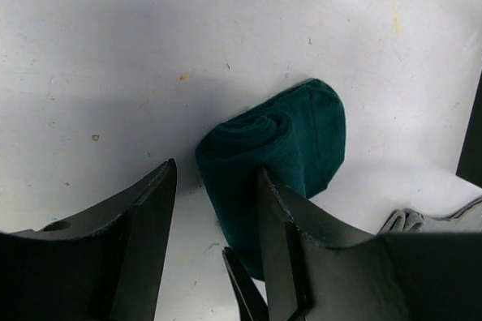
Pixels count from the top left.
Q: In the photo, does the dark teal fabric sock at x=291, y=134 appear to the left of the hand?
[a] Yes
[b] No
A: [b]
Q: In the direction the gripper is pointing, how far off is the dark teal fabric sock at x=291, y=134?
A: 15 millimeters
